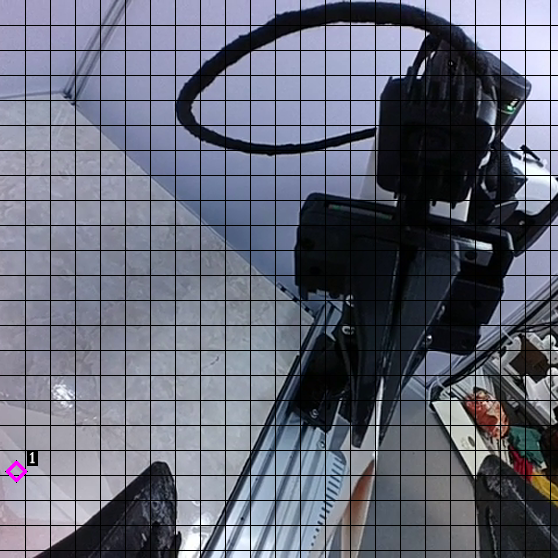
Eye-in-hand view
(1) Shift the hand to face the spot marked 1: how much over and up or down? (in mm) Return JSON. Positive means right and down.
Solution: {"right_mm": -256, "down_mm": 169}
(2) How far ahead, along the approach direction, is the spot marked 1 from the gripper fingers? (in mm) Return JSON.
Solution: {"result_mm": 96}
